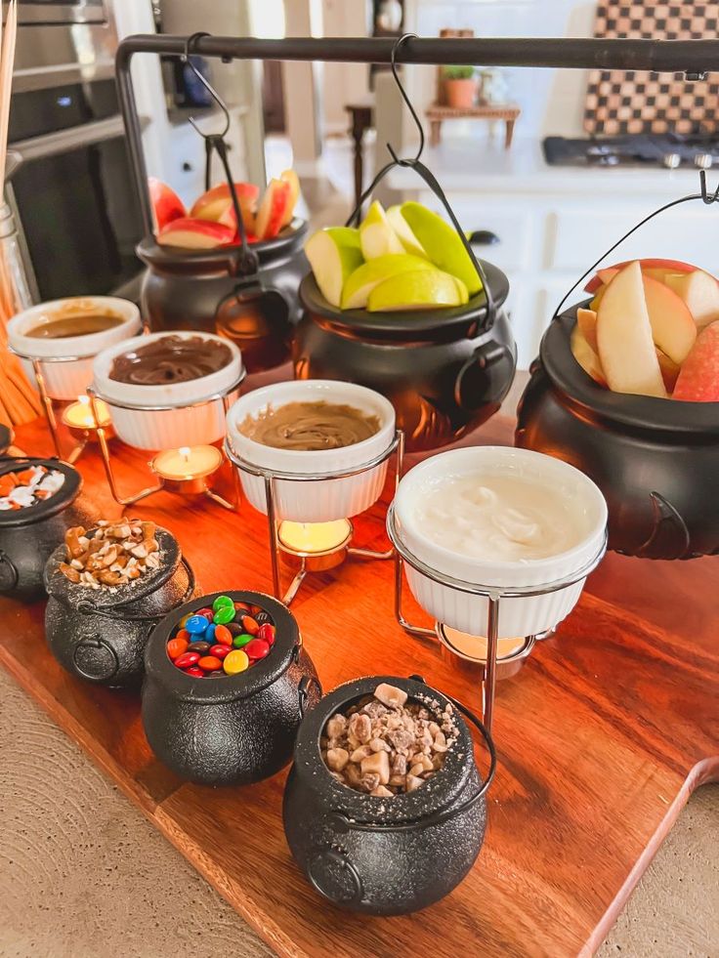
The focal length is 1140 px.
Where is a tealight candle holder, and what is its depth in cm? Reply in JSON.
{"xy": [313, 535], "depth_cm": 61.8}
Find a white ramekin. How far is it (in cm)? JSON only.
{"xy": [497, 569], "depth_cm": 45.6}
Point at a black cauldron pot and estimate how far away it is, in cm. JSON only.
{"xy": [384, 828], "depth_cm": 39.9}
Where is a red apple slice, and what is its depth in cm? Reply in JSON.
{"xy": [628, 336], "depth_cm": 52.5}
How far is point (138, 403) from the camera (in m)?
0.612
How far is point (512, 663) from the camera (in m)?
0.531
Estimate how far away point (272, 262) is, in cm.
73.1
